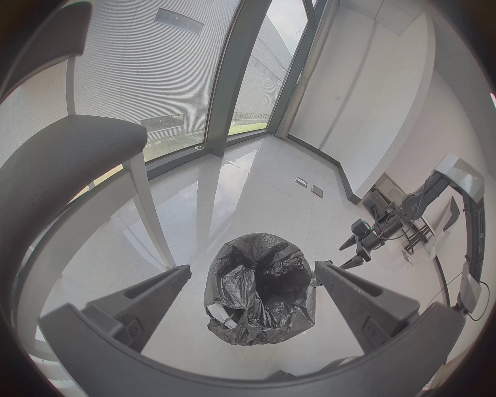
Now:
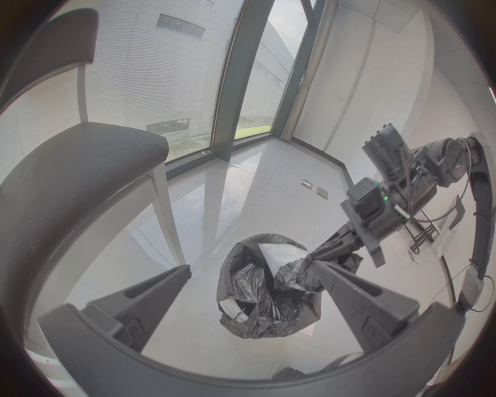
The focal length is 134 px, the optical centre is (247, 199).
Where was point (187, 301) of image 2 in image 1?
[176, 302]
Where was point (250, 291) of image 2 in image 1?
[238, 296]
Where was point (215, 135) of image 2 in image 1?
[209, 130]
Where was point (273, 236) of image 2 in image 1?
[265, 236]
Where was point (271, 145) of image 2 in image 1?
[266, 142]
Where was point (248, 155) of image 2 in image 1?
[243, 152]
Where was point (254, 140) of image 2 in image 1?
[248, 136]
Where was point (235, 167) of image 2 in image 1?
[230, 163]
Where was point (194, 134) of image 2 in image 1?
[189, 129]
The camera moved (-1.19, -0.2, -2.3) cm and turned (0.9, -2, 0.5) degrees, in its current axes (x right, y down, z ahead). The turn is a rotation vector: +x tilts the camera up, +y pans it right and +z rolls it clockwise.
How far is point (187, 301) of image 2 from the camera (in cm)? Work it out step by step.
Match in image 1: (176, 302)
Lens distortion: too large to triangulate
Estimated depth ≈ 34.8 cm
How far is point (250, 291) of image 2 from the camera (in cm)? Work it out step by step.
Match in image 1: (238, 296)
Lens distortion: too large to triangulate
Estimated depth ≈ 22.2 cm
